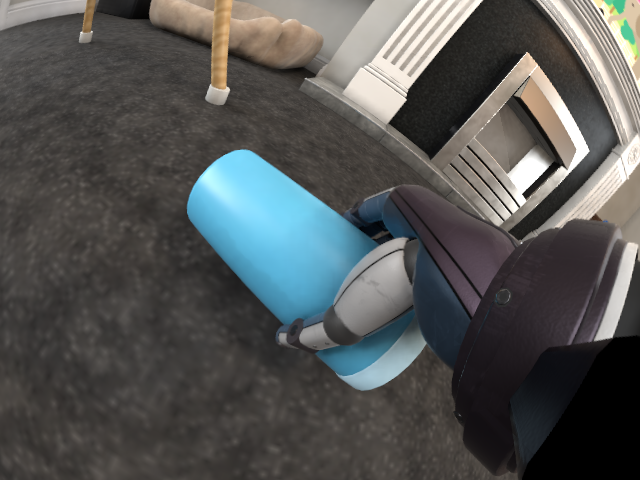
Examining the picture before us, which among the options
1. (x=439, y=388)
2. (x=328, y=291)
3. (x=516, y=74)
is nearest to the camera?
(x=328, y=291)

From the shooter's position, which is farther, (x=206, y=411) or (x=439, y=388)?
(x=439, y=388)

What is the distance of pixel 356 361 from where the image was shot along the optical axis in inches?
4.45

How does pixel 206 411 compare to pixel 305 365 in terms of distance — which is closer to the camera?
pixel 206 411

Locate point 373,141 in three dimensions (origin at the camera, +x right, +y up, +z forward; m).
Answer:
(0.172, 0.317, 0.742)

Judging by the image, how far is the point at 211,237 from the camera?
131mm

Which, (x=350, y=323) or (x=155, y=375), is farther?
(x=155, y=375)

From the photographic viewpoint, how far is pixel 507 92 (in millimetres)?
590

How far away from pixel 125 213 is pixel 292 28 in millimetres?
792

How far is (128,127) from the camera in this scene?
0.763 feet

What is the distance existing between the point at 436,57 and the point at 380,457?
1.07 meters

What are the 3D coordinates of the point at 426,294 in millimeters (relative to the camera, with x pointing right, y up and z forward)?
(29, -15, 62)

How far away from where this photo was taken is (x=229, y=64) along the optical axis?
1.905 ft

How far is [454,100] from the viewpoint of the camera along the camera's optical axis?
2.457 feet

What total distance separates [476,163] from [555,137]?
0.38 metres

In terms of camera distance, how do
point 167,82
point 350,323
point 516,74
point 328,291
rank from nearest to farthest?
point 350,323
point 328,291
point 167,82
point 516,74

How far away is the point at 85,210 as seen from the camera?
5.91 inches

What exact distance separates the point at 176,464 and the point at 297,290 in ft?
0.47

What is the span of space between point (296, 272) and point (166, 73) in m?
0.54

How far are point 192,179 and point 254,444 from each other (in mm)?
258

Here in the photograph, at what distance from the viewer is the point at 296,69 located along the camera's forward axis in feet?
3.24

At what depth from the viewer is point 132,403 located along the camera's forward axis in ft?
0.33

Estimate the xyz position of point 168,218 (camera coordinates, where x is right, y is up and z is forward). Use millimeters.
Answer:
(-141, 20, 200)
